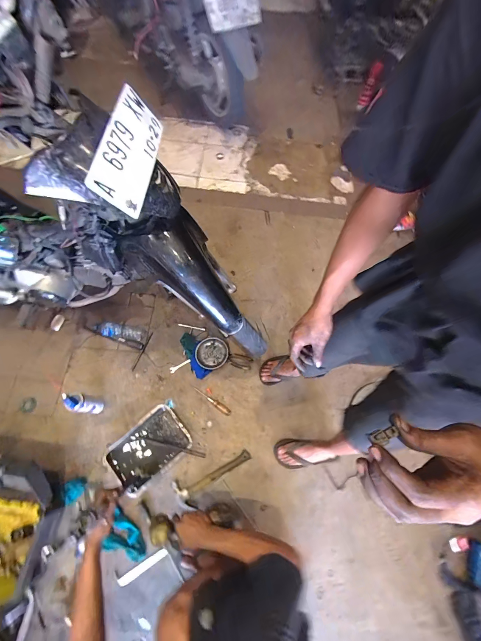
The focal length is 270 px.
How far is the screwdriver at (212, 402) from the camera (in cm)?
118.3
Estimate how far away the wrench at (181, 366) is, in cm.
123.3
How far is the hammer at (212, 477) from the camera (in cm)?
106.6
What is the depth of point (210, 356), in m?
1.230
